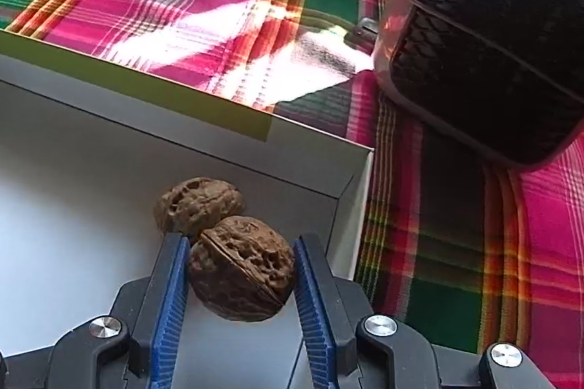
Suppose a haze effect is added that grows stronger toward the bottom of the picture; which of the brown wrinkled walnut @ (195, 204) or the dark walnut @ (241, 263) looks hazier? -> the dark walnut
Treating the picture as a map oriented with north at the top, which is further south: the dark walnut @ (241, 263) or the brown wrinkled walnut @ (195, 204)? -> the dark walnut
